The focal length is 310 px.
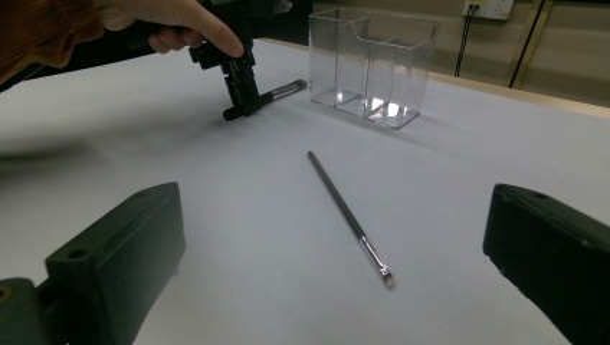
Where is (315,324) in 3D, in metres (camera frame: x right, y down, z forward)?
(0.006, 0.080, 0.163)

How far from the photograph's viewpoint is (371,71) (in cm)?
31.8

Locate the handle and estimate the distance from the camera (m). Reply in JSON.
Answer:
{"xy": [272, 97], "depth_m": 0.395}

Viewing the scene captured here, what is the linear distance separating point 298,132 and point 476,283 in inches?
8.38

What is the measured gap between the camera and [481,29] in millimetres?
1286

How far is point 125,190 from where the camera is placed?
0.841 ft

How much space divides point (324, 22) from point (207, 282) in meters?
0.279

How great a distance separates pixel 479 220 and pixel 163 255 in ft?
0.712

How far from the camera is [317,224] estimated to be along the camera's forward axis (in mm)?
222

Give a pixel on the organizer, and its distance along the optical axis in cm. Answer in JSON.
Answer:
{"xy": [370, 65], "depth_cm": 31.5}

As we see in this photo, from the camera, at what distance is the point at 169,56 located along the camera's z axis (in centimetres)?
57.4

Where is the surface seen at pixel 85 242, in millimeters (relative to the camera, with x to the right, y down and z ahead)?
(-40, 13, 56)

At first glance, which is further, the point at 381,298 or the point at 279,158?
the point at 279,158

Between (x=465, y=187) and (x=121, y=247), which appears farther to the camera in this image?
(x=465, y=187)

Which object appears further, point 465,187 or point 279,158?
point 279,158

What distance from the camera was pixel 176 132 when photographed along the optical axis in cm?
33.5

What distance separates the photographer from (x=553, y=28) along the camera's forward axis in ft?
3.820

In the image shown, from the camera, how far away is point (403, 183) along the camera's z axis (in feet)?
0.848

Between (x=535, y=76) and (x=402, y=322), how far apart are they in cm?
149.5
